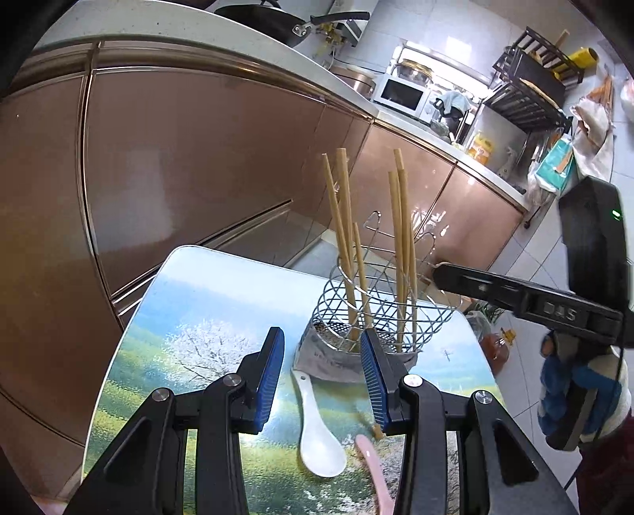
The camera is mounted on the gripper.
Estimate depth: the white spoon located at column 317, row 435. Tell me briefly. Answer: It's about 0.201 meters away.
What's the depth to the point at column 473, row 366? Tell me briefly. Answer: Roughly 0.368 meters from the viewpoint.
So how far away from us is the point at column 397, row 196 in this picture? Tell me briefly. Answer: That's 0.226 meters.
